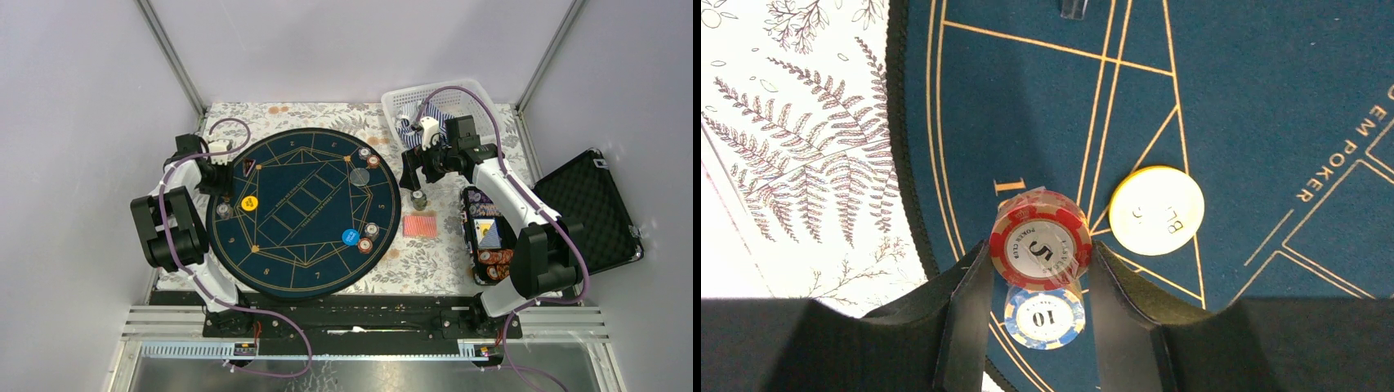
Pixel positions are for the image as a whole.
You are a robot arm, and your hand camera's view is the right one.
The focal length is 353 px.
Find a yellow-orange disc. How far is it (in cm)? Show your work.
Pixel: (1155, 211)
Edges: (1109, 206), (1204, 215)
Size in the image = √((1204 - 1109)² + (215 - 206)²) = 95 px
True size ≈ 5.2 cm
Distance from the camera = focal length · true size / size in the image = 353 · 5.2 / 95 = 19.3 cm
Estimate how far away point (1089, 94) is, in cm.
16.9
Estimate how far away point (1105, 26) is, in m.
0.16
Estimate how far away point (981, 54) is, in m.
0.16
